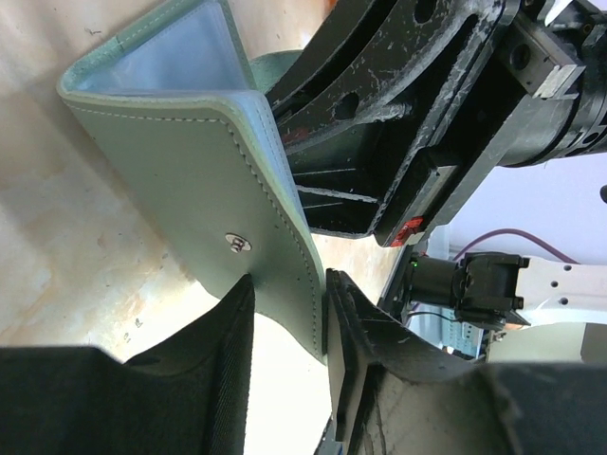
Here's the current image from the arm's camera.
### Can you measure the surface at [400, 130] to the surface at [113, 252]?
11.0 cm

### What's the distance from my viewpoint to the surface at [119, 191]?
14.5 cm

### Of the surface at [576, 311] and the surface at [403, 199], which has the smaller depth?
the surface at [403, 199]

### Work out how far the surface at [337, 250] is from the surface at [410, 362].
27.0 cm

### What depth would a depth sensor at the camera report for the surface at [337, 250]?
34.2 cm

